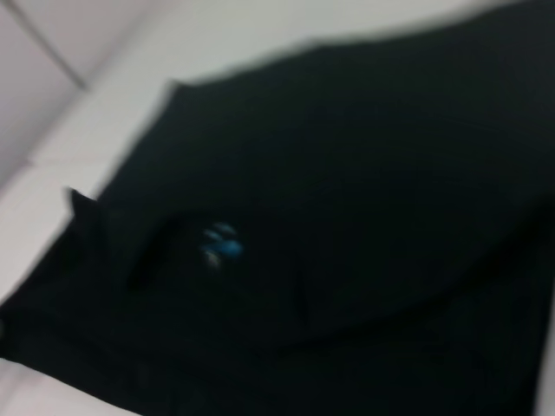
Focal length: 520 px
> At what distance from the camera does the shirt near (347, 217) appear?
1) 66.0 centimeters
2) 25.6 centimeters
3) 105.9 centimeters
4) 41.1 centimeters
4
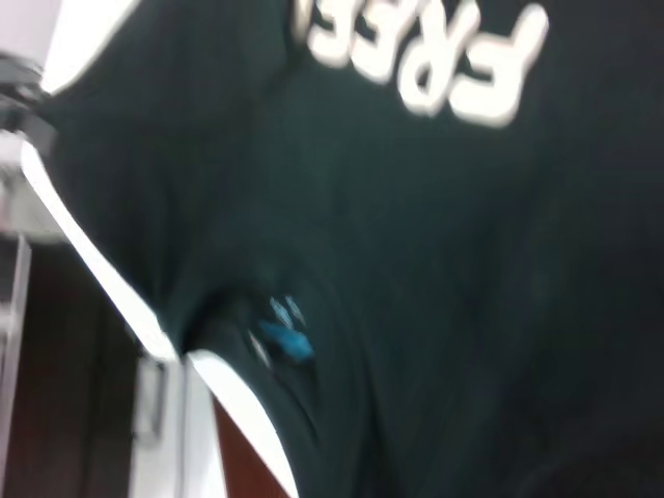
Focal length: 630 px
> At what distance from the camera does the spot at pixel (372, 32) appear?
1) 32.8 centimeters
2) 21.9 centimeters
1
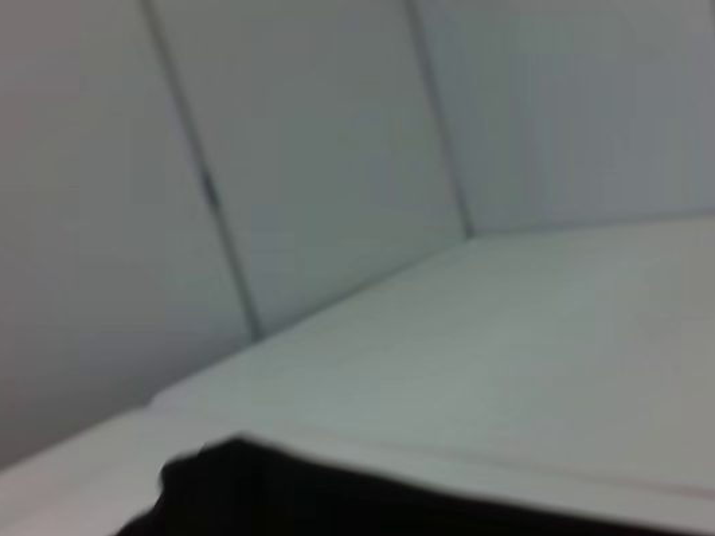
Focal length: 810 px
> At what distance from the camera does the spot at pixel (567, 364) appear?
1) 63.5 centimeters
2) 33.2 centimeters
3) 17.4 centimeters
1
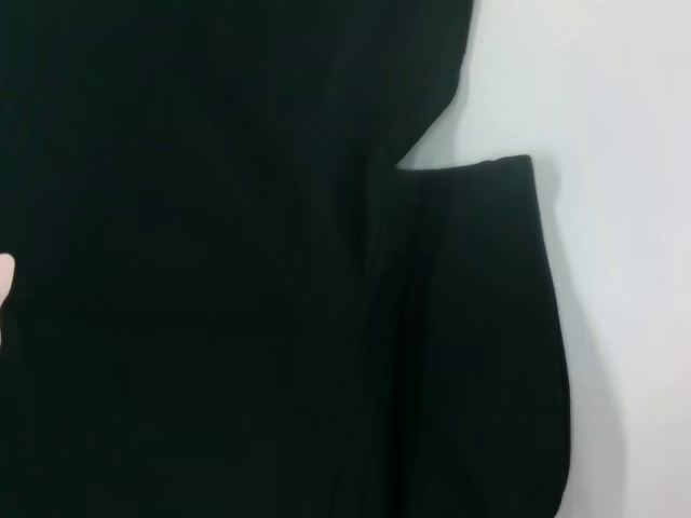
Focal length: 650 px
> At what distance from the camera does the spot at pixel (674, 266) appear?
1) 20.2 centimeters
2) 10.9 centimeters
1
